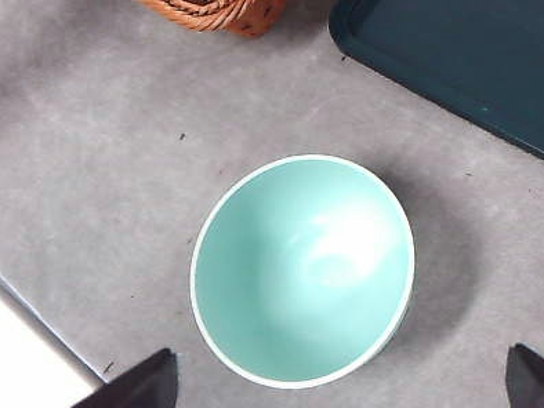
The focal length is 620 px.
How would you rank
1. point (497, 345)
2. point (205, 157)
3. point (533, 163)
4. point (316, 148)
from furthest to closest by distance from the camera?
point (205, 157), point (316, 148), point (533, 163), point (497, 345)

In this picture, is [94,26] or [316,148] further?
[94,26]

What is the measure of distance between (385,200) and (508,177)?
0.078 m

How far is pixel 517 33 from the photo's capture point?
0.364 meters

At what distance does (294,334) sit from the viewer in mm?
356

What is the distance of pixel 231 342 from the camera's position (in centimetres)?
33.7

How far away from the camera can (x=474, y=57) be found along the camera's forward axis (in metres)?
0.370

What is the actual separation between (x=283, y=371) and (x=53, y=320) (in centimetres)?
18.3

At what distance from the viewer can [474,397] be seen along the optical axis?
0.309 meters

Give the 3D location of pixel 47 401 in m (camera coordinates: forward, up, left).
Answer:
(0.409, -0.125, 0.140)

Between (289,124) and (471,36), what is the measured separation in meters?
0.127

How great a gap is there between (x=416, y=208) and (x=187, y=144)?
169 millimetres

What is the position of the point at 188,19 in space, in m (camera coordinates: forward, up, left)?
(0.388, 0.111, 0.050)

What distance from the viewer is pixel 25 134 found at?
498 millimetres

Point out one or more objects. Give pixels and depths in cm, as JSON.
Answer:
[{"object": "teal bowl", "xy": [199, 269], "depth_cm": 34.7}]

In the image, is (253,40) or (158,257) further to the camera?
(253,40)

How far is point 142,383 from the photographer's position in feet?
0.351

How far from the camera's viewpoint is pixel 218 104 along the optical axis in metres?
0.438
